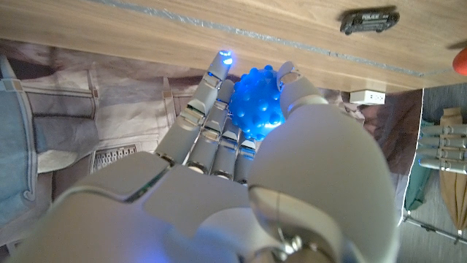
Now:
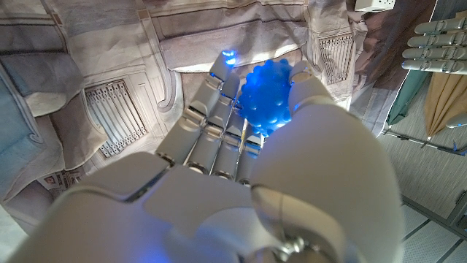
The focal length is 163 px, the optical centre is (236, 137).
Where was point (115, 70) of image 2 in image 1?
[130, 136]
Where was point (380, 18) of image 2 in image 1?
[374, 110]
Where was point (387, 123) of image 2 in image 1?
[405, 209]
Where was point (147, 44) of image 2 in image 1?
[165, 117]
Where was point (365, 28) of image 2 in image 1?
[362, 116]
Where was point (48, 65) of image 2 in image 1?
[72, 128]
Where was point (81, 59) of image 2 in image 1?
[103, 125]
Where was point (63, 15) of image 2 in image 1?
[101, 91]
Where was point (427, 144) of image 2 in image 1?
[459, 239]
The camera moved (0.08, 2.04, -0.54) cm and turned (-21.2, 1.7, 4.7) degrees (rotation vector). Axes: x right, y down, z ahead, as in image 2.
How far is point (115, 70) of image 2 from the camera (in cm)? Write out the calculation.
In image 1: (130, 136)
Lens distortion: small, but non-square pixels can throw off triangulation
Estimated depth ~ 42.0 cm
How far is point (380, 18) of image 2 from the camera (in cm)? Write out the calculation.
In image 1: (374, 110)
Lens distortion: small, but non-square pixels can throw off triangulation
Estimated depth ~ 78.0 cm
